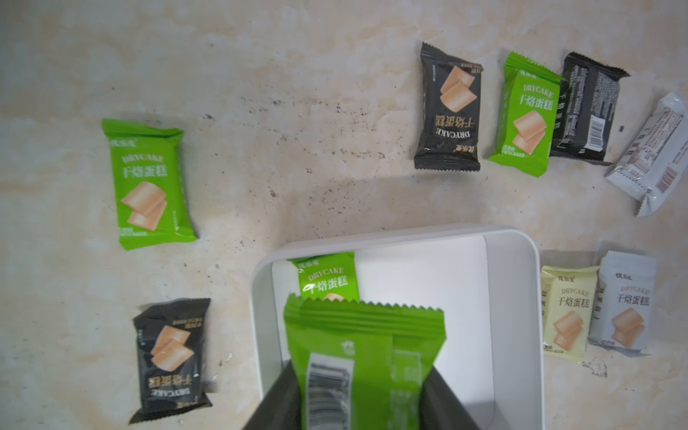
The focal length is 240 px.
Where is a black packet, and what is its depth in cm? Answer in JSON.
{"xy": [448, 145], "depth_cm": 26.3}
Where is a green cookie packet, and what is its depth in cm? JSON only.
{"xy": [531, 82], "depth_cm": 26.7}
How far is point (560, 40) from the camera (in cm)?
28.1
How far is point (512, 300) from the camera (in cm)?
23.7
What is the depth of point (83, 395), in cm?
24.2
